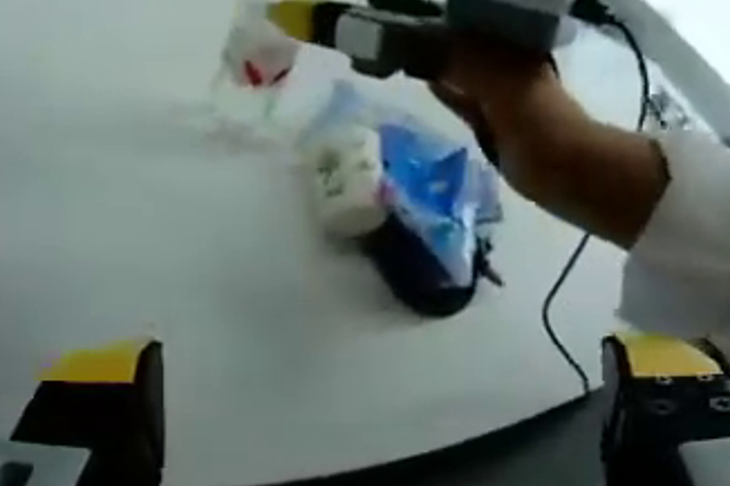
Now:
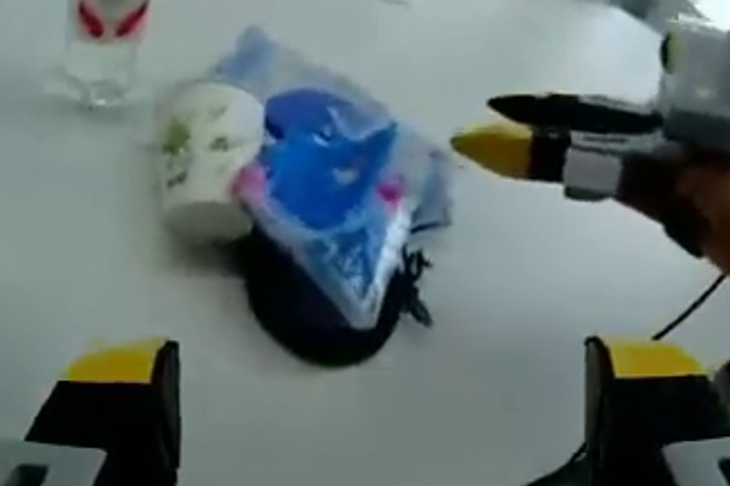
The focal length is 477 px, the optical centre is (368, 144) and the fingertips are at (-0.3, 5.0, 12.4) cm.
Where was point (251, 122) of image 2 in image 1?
[376, 150]
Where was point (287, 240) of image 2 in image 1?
[418, 229]
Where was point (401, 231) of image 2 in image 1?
[472, 224]
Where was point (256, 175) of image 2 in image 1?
[391, 187]
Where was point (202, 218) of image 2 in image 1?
[355, 217]
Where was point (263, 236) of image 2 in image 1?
[398, 227]
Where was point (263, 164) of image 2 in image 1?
[389, 179]
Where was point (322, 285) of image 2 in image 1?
[441, 258]
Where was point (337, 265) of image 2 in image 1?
[453, 244]
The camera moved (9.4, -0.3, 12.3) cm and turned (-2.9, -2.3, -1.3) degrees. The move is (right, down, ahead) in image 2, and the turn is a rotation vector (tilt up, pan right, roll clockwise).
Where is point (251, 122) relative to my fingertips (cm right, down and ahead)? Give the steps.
Match in image 1: (376, 150)
Lens distortion: small
Corrected for the turn = (376, 150) rotated by (2.9, 2.3, 1.3) degrees = (395, 126)
Disparity in x = 395 - 251 = 144 px
Pixels from centre = 395 - 368 = 27 px
Depth = (focal length * move right - pixels from centre * move ahead) / disparity = (477 * 9.4 - 27 * 12.3) / 144 = (4483.8 - 332.1) / 144 = 4151.7 / 144 = 28.8 cm
Right of the camera ≈ -7.2 cm
Down from the camera ≈ -1.4 cm
From the fingertips = (right, down, depth) - fingertips = (-7.2, -1.4, 28.8) - (-0.3, 5.0, 12.4) = (-6.9, -6.4, 16.4) cm
Between the fingers? no
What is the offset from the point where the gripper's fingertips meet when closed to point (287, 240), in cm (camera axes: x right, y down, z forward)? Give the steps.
Match in image 1: (418, 229)
Lens distortion: small
Corrected for the turn = (418, 229) rotated by (2.9, 2.3, 1.3) degrees = (435, 206)
Disparity in x = 435 - 287 = 148 px
Pixels from centre = 435 - 368 = 67 px
Depth = (focal length * move right - pixels from centre * move ahead) / disparity = (477 * 9.4 - 67 * 12.3) / 148 = (4483.8 - 824.1) / 148 = 3659.7 / 148 = 24.7 cm
Right of the camera ≈ -4.3 cm
Down from the camera ≈ 5.1 cm
From the fingertips = (right, down, depth) - fingertips = (-4.3, 5.1, 24.7) - (-0.3, 5.0, 12.4) = (-4.0, 0.1, 12.3) cm
Between the fingers? no
